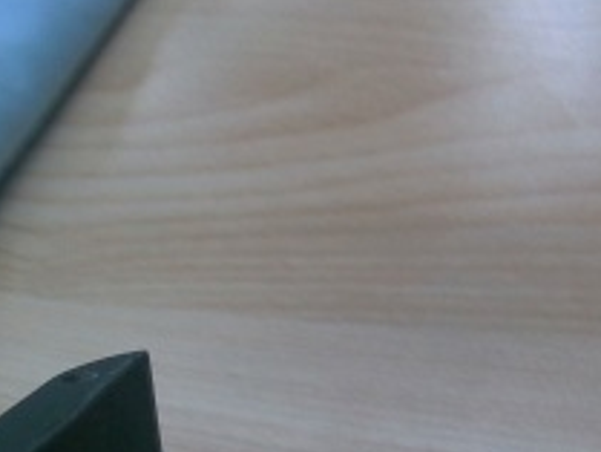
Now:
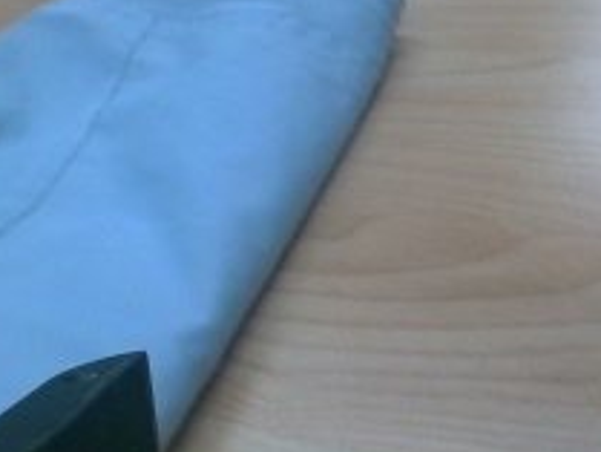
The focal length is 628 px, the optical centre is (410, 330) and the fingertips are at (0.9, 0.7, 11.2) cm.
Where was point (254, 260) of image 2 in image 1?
[5, 106]
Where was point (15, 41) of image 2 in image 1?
out of view
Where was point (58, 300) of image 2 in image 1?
out of view
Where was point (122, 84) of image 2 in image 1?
out of view
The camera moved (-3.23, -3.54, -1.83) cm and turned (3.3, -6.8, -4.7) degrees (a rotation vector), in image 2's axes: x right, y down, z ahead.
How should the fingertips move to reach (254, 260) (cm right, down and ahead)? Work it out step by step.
Match in image 1: (5, 106)
Lens distortion: small
Without the rotation = (5, 106) rotated by (-3.3, 6.8, 4.7) degrees = (126, 132)
Shift in x = 126 - 254 = -128 px
Pixels from centre = 126 - 410 = -284 px
Depth = (focal length · move right - pixels from centre · move ahead) / shift = (628 · (-3.23) - (-284) · (-1.83)) / (-128) = (-2028.44 - 519.72) / (-128) = -2548.16 / (-128) = 19.9 cm
Right of the camera = (x - centre x) · depth / focal length = (254 - 410) · 19.9 / 628 = -4.9 cm
Down from the camera = (y - centre y) · depth / focal length = (260 - 330) · 19.9 / 628 = -2.2 cm
From the fingertips = (right, down, depth) - fingertips = (-4.9, -2.2, 19.9) - (0.9, 0.7, 11.2) = (-5.8, -2.9, 8.7) cm
Is that point where the fingertips would close? no
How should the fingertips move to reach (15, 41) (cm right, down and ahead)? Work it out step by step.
Match in image 1: out of view, so can't triangulate
Depth ≈ 24.6 cm
Right of the camera = (x - centre x) · depth / focal length = (15 - 410) · 24.6 / 628 = -15.5 cm
Down from the camera = (y - centre y) · depth / focal length = (41 - 330) · 24.6 / 628 = -11.3 cm
From the fingertips = (right, down, depth) - fingertips = (-15.5, -11.3, 24.6) - (0.9, 0.7, 11.2) = (-16.4, -12.0, 13.4) cm
Is that point where the fingertips would close? no
